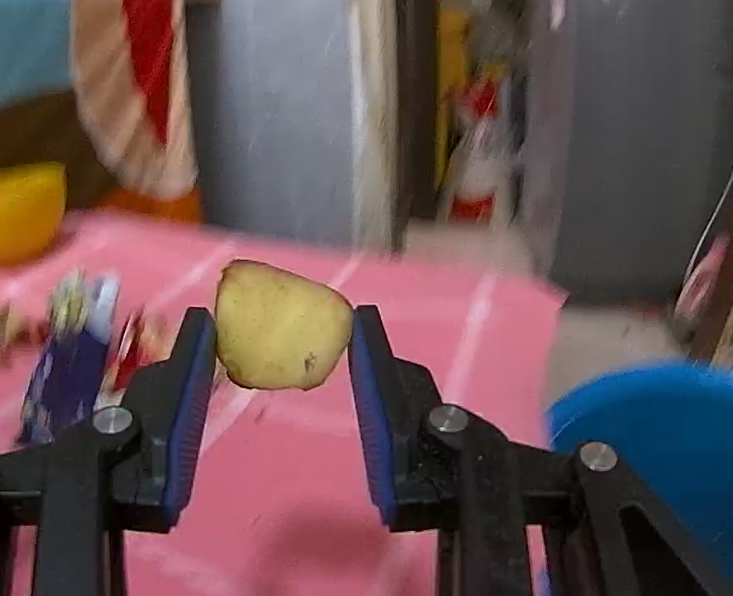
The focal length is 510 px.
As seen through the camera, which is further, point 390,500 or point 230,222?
point 230,222

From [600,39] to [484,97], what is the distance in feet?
2.124

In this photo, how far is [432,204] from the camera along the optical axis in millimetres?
1646

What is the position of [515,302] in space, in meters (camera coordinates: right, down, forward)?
(0.100, 0.006, 0.331)

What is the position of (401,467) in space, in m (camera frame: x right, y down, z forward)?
(0.006, 0.027, 0.078)

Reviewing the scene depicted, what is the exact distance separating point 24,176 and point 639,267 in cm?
123.7

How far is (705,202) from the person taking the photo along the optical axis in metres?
0.994

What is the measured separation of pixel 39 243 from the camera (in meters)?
0.356

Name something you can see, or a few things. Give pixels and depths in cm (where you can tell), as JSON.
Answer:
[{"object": "peel", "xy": [282, 338], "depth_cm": 12.0}, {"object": "blue bucket", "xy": [706, 482]}, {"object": "dark blue packet", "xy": [64, 375], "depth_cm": 21.0}]

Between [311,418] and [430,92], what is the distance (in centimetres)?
140.4

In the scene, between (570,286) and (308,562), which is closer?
(308,562)

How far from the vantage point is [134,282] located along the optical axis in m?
0.354

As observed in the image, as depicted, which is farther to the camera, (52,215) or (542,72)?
(542,72)

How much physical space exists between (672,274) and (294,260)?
108.7 cm

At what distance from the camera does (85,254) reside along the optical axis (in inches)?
14.82

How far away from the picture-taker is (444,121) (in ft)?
5.202

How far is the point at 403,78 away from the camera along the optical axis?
769mm

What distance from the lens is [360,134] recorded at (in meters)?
0.733
